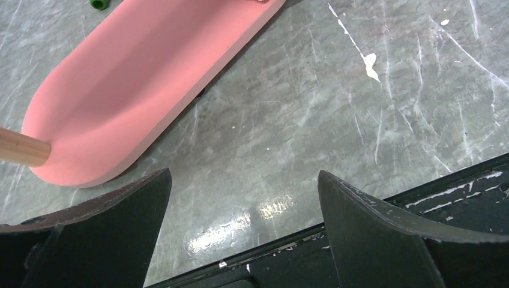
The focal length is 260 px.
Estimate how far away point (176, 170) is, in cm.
27.1
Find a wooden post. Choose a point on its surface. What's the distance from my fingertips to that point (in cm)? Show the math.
Where the fingertips would meet: at (243, 176), depth ≈ 14.9 cm
Wooden post: at (23, 150), depth ≈ 25.2 cm
Ahead = object depth - fingertip depth = 25.2 - 14.9 = 10.3 cm
Right of the fingertips ≈ -22.0 cm
Down from the fingertips ≈ -1.3 cm
Total distance = sqrt(ahead^2 + right^2 + down^2) = sqrt(10.3^2 + (-22.0)^2 + (-1.3)^2) = 24.3 cm
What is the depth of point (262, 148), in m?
0.256
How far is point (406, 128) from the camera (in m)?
0.230
